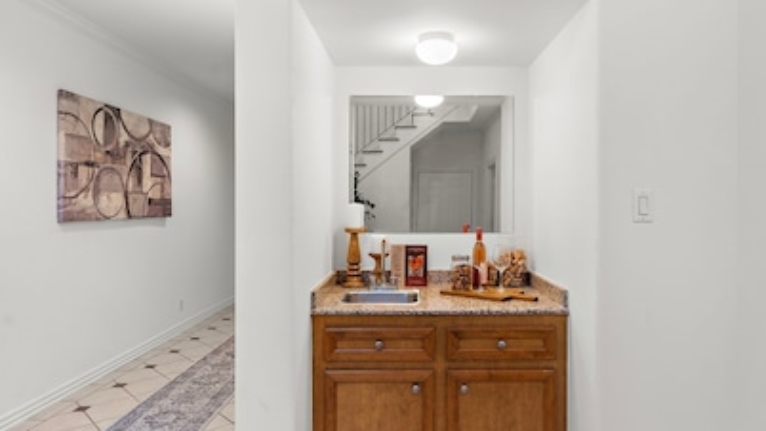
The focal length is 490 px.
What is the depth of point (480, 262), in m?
2.537
